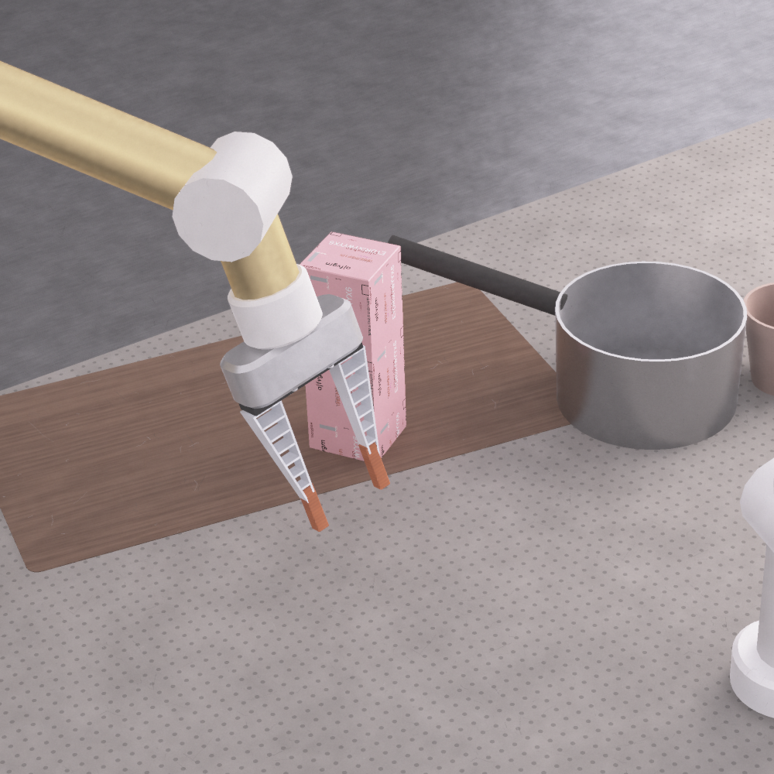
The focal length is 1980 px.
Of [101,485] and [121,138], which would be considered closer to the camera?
[121,138]

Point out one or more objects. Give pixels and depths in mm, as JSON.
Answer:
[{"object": "pot", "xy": [629, 327], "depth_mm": 1875}]

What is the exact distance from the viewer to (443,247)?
2.067 metres

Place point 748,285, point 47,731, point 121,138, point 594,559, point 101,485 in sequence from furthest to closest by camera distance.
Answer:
1. point 748,285
2. point 101,485
3. point 594,559
4. point 47,731
5. point 121,138

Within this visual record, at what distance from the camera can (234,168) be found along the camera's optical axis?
136.1 centimetres

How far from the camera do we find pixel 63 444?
1791 millimetres

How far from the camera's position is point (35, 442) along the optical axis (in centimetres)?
179.5

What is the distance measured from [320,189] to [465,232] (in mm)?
1418

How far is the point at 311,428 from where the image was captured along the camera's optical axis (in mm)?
1760

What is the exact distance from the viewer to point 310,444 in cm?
177.1

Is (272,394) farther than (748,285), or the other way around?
(748,285)

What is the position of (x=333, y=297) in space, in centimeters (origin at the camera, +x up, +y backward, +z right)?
(6.6, -146.5, -3.9)

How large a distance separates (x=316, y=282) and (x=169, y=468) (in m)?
0.224

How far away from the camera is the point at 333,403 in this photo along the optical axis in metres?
1.734

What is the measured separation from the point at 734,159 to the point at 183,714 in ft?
3.364

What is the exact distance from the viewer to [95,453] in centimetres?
177.8

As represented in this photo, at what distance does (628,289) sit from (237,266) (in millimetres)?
564

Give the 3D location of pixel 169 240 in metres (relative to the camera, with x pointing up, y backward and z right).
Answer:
(0.248, -3.349, -0.366)
